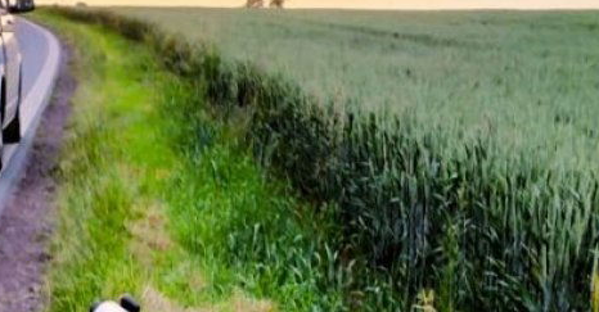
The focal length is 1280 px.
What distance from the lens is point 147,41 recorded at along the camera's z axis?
31686 millimetres

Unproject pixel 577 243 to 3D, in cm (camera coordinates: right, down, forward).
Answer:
(98, 31, 452)

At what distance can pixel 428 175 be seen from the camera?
6.22 m

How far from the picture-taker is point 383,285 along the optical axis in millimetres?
6408

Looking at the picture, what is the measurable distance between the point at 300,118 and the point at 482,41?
60.1ft

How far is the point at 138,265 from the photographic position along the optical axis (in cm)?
712

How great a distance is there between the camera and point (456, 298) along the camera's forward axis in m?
5.61

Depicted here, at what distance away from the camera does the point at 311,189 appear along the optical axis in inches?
353

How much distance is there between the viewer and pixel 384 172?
6.75 meters

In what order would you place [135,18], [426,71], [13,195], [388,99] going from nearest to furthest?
[388,99] → [13,195] → [426,71] → [135,18]

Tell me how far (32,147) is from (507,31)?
22.6 meters

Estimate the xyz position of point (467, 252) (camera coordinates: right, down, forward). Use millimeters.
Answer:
(748, 431, 5731)

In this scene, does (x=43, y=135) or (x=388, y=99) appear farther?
(x=43, y=135)

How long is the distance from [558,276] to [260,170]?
5984mm

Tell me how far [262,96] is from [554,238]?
7028 mm

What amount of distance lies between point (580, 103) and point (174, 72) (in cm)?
1261

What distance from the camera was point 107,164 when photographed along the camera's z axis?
11.1 m

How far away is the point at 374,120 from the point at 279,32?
69.7ft

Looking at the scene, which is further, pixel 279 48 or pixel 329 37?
pixel 329 37

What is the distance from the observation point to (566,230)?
4.62 meters

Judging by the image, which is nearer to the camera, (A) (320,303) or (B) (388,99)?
(A) (320,303)

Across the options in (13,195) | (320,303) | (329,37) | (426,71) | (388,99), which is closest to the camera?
(320,303)

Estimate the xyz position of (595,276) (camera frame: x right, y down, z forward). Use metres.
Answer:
(0.89, 0.37, 3.89)
